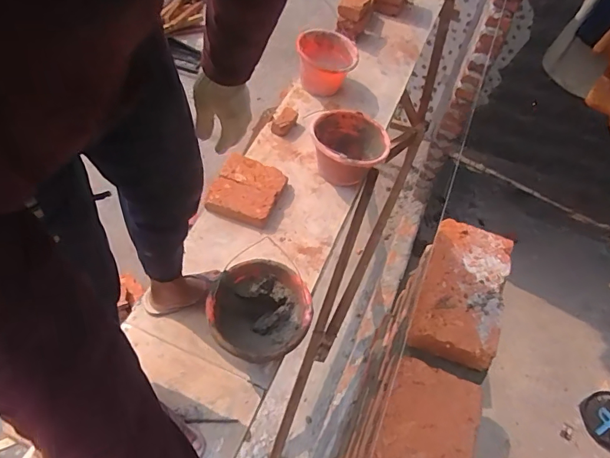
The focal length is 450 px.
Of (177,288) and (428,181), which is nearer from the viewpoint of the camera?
(177,288)

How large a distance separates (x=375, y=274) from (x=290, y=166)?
1.316 meters

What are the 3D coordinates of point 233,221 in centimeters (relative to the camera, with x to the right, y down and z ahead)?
(-21.4, -2.4, 133.5)

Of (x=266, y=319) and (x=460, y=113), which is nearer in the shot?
(x=266, y=319)

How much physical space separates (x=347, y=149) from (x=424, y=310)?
1013mm

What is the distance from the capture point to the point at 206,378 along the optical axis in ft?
3.531

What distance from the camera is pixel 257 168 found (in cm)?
142.4

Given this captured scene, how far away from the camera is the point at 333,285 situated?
5.172 ft

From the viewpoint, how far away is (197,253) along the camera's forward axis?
50.77 inches

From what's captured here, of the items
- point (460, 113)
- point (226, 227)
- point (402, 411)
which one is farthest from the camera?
point (460, 113)

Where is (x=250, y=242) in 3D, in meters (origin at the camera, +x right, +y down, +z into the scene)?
(-0.161, 0.039, 1.320)

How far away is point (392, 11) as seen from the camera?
2.127m

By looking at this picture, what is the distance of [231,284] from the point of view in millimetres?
1107

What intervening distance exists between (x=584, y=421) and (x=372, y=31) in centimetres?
221.3

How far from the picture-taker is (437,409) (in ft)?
1.638

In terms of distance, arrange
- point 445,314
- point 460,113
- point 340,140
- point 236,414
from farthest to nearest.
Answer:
point 460,113
point 340,140
point 236,414
point 445,314

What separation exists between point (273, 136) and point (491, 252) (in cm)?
106.1

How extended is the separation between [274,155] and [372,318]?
1139 millimetres

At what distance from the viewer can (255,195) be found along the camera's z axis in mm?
1354

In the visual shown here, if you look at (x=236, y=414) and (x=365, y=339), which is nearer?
(x=236, y=414)

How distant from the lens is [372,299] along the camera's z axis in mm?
2466

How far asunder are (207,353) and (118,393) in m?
0.801

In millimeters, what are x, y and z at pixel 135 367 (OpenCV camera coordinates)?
(-137, 112, 363)
